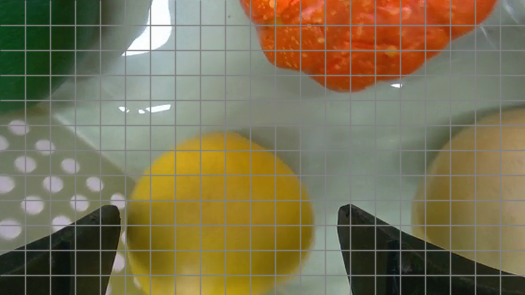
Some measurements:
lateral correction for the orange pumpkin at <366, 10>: right
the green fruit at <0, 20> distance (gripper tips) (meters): 0.102
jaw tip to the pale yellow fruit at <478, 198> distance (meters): 0.088
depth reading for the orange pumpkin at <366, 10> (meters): 0.099
